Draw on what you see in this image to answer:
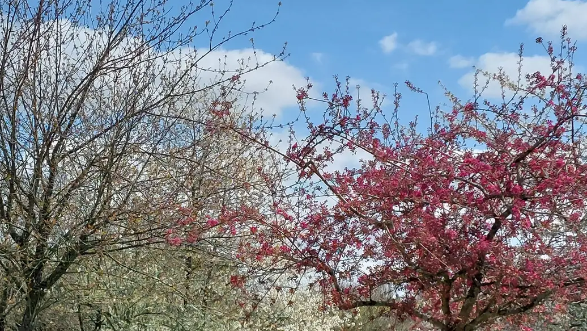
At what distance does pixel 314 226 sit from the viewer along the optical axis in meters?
9.61

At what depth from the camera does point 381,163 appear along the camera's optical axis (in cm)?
974

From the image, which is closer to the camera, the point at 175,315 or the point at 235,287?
the point at 235,287

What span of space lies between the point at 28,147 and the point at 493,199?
7526 mm

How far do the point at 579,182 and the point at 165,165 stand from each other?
6.39 metres

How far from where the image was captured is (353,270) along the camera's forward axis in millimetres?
9820

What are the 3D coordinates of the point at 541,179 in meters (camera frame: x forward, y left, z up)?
(9.21, -2.46, -0.14)

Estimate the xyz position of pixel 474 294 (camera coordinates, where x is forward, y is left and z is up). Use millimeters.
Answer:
(9653, -1903, -1369)

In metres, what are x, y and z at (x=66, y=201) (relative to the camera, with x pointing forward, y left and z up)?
(13.13, 3.41, -0.54)

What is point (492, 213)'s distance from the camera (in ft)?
30.3

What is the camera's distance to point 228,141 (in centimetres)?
1738

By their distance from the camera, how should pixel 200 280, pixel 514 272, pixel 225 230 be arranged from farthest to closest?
1. pixel 200 280
2. pixel 225 230
3. pixel 514 272

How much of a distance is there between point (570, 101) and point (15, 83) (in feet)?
26.1

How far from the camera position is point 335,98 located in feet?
31.6

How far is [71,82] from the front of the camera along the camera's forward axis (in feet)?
43.9

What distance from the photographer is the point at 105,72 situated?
43.3 feet

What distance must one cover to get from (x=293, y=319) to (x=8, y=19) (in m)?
17.2

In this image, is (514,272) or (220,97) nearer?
(514,272)

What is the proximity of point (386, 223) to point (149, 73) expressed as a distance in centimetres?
534

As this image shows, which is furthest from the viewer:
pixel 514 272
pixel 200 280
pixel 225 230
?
pixel 200 280

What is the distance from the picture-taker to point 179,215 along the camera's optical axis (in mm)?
12810

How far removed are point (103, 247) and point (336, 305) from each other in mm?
4879

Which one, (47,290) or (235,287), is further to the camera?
(47,290)
